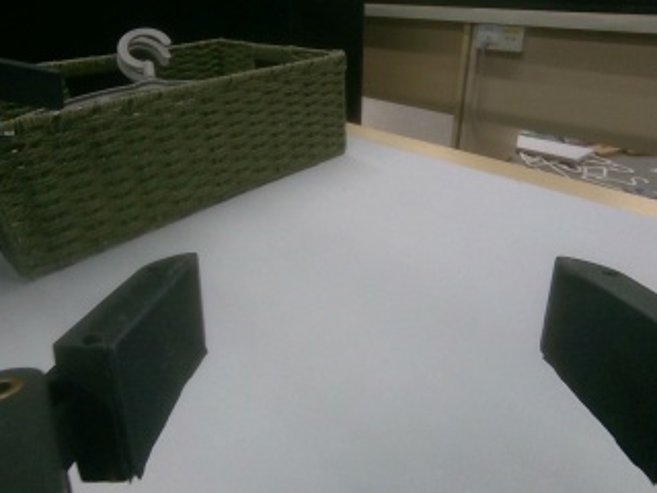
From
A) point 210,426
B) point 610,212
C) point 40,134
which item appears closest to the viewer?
point 210,426

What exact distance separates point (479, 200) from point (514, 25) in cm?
140.2

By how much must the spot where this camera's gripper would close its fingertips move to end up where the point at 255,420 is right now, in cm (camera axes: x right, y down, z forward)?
(-4.8, 8.6, 12.5)

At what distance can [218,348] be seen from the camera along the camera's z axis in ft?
0.928

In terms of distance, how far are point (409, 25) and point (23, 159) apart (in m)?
1.813

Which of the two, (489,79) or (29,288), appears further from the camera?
(489,79)

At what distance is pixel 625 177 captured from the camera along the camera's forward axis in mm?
2052

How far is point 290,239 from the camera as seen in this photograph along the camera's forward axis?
1.294ft

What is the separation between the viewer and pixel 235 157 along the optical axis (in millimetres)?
453

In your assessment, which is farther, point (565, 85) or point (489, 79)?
point (489, 79)

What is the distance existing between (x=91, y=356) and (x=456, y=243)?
34.7 centimetres

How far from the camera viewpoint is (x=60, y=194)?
1.131ft

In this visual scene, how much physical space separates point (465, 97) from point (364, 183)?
4.877 feet

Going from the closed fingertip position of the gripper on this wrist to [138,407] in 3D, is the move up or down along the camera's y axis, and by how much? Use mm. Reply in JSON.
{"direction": "down", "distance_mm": 19}

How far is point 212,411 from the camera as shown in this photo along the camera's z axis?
0.242 m

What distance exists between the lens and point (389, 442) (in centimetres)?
22.3

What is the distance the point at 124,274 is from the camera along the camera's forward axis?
1.171 ft

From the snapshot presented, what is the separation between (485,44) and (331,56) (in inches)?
54.25

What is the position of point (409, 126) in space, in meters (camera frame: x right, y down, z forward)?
(0.429, -0.636, 2.362)

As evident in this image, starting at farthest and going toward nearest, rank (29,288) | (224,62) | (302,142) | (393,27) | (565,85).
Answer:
(393,27), (565,85), (224,62), (302,142), (29,288)

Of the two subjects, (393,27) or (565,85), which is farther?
(393,27)

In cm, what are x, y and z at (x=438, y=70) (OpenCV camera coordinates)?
(45.1, -72.1, 182.5)

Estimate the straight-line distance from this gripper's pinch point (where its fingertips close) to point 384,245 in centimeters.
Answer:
27.1

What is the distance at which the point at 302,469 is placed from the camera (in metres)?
0.212

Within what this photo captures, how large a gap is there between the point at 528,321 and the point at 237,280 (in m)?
0.210

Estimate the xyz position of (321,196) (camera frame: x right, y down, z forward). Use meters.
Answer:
(-0.007, -0.053, 0.468)

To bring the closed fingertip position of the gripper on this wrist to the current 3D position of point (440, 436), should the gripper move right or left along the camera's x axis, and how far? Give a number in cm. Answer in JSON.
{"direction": "right", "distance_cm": 4.7}
